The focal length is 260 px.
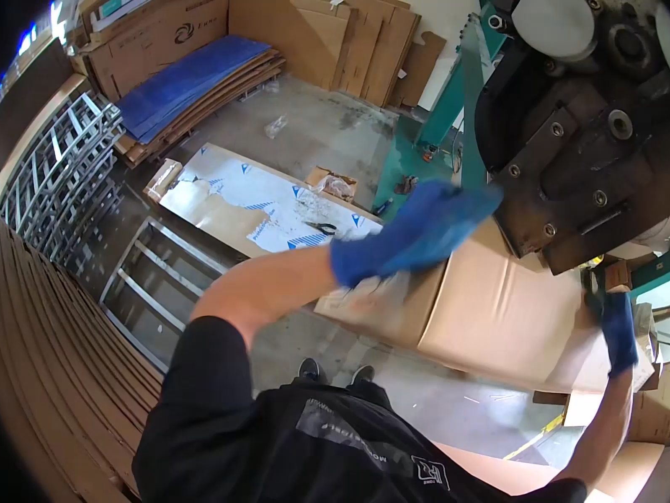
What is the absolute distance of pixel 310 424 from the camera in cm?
21.0

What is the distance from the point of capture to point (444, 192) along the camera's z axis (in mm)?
201

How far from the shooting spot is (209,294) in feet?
0.853

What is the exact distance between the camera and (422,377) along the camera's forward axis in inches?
48.83

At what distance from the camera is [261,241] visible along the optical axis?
48.16 inches

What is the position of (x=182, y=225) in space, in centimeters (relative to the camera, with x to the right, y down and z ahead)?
(-92.4, -15.4, 135.9)

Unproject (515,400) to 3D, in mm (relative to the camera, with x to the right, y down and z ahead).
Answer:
(1230, 1046, 1234)

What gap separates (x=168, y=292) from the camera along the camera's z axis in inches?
45.13

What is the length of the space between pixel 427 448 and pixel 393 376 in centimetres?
106.8

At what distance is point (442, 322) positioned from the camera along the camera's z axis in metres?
0.192

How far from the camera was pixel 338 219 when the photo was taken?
1292 mm

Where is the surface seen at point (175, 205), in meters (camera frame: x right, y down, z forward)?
(-0.917, -0.260, 1.249)

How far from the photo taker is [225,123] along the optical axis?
1.718 metres
